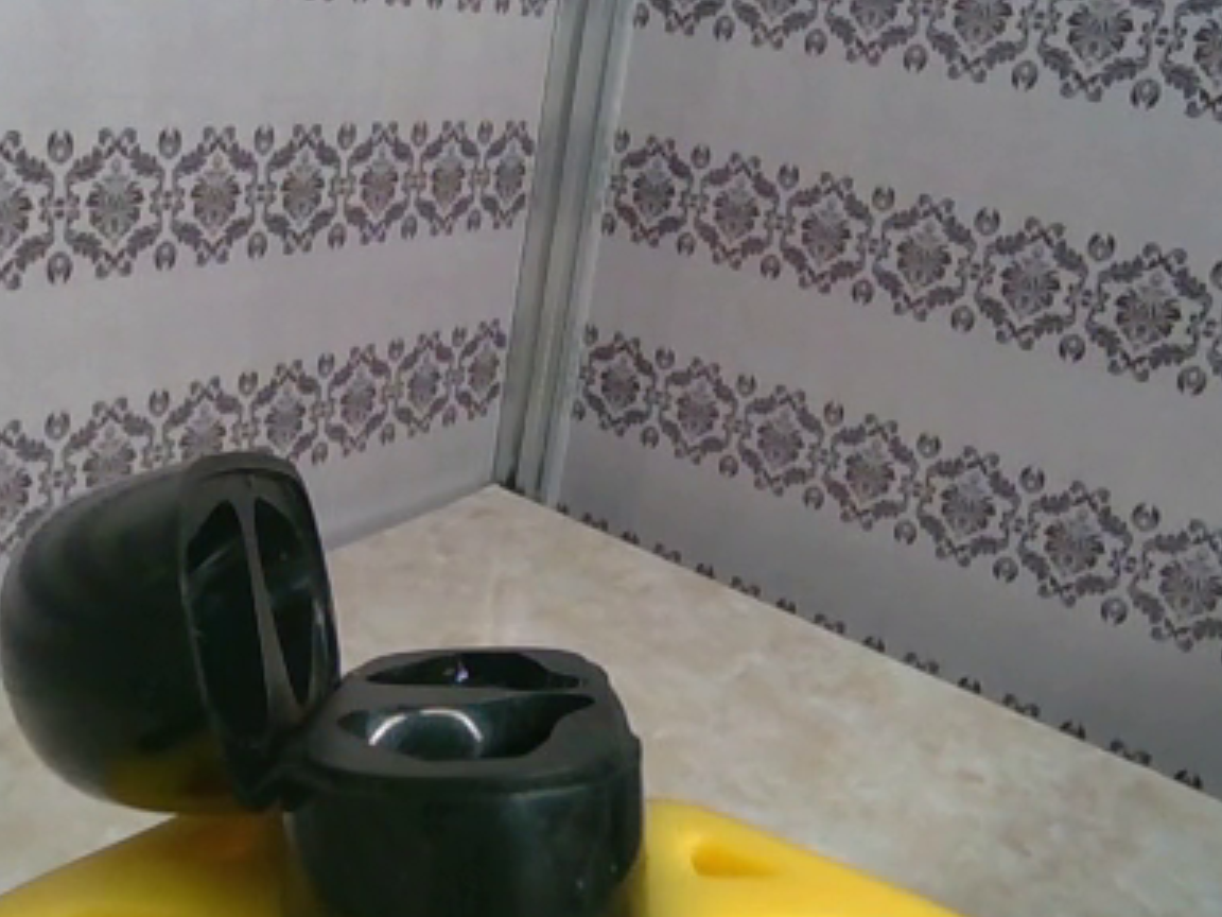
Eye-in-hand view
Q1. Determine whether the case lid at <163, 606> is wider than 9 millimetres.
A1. Yes

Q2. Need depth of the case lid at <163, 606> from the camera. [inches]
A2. 2.5

